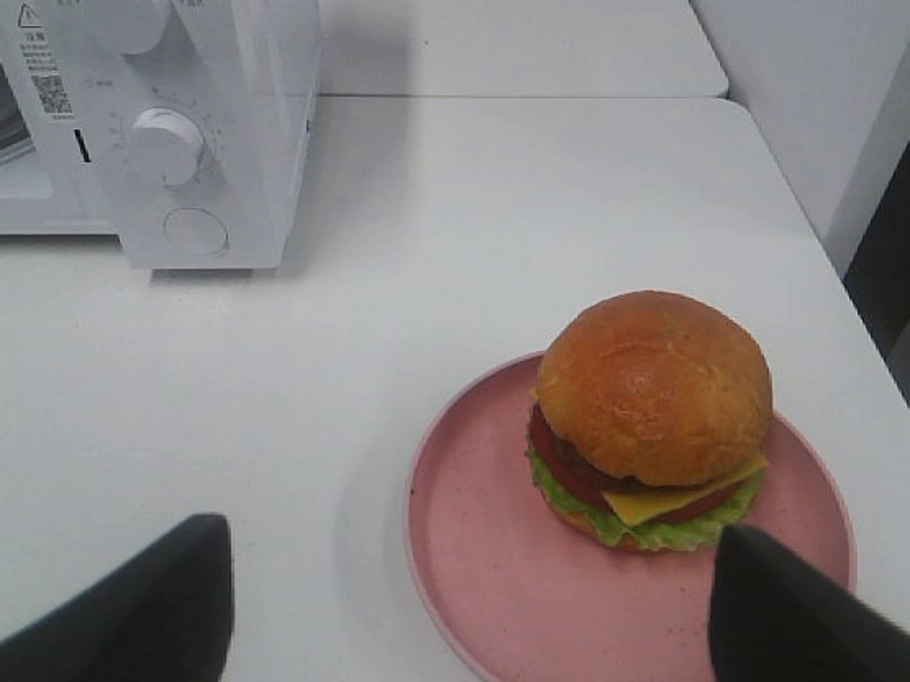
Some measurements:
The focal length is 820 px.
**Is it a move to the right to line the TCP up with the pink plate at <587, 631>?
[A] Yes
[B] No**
[A] Yes

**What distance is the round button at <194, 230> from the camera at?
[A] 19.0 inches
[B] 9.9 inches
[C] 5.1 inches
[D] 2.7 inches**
[A] 19.0 inches

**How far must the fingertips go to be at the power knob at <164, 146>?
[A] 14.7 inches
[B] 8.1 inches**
[A] 14.7 inches

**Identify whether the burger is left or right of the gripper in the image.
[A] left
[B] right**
[B] right

